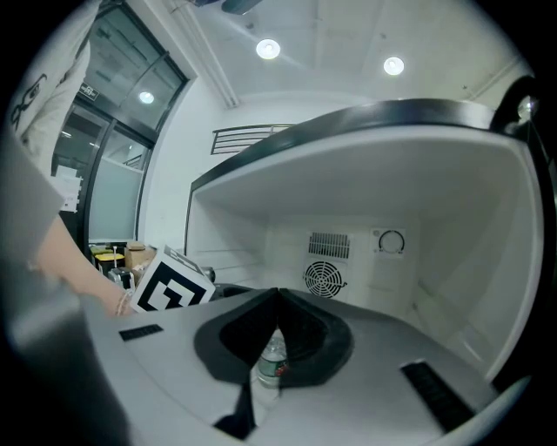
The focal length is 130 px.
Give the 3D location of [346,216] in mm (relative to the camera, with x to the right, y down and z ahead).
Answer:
(129, -15, 240)

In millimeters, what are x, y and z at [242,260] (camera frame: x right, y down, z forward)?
(-94, 88, 308)

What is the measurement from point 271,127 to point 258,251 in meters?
3.478

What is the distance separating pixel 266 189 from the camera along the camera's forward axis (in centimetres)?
14.9

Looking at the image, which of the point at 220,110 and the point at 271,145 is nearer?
the point at 271,145

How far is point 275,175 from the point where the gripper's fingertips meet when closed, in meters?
0.096

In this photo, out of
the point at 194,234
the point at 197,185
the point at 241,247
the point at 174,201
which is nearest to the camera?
the point at 197,185

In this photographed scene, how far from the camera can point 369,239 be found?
0.708 ft

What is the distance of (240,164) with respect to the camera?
118mm

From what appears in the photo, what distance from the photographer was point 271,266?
1.149 ft

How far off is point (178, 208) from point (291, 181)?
312.5cm

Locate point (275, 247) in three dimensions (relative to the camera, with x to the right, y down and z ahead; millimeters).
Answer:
(-15, 63, 347)

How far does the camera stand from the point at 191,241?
215 millimetres

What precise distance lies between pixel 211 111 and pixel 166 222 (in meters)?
3.031

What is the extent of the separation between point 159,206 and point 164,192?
0.269 meters

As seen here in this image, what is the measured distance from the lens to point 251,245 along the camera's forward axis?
328mm

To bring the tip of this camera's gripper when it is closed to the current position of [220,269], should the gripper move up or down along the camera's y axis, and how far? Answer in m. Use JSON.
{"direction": "down", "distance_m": 0.047}

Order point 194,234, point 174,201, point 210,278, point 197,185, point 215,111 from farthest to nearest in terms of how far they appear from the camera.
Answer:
point 215,111, point 174,201, point 194,234, point 197,185, point 210,278

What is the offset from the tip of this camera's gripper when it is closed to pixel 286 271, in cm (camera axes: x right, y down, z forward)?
(2.2, 6.7, 21.5)

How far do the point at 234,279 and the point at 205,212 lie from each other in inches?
6.65

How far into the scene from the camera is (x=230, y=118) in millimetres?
3024

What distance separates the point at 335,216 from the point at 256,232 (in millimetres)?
198

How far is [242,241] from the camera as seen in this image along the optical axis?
0.306 meters

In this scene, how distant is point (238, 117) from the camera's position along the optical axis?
9.828 ft

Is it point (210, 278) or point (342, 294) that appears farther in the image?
point (342, 294)

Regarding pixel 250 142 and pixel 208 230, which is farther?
pixel 250 142

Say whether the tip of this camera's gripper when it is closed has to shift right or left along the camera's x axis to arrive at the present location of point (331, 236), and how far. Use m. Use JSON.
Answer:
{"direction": "right", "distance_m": 0.112}
